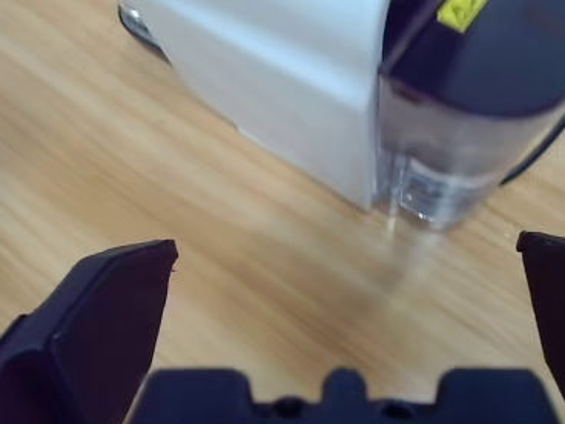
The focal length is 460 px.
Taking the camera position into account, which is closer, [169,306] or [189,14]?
[189,14]

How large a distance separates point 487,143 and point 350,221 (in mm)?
161

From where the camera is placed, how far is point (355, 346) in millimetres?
306

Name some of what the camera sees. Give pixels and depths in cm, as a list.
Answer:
- tank (501,48): 17.3 cm

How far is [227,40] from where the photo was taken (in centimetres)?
24.7

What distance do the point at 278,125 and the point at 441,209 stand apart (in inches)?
4.58

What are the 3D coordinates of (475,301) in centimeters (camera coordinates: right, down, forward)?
(13.4, 6.2, 30.0)

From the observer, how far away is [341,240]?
33.3 centimetres

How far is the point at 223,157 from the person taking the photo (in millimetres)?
373

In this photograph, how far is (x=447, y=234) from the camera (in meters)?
0.319

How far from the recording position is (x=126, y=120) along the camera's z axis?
400 mm

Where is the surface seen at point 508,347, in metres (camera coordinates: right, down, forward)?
(0.153, 0.091, 0.286)

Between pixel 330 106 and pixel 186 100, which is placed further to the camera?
pixel 186 100

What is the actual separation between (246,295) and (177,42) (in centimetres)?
17.0

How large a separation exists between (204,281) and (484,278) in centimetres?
20.2

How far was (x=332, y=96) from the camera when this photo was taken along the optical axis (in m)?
0.215

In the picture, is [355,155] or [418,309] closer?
[355,155]

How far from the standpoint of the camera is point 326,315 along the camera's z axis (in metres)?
0.317
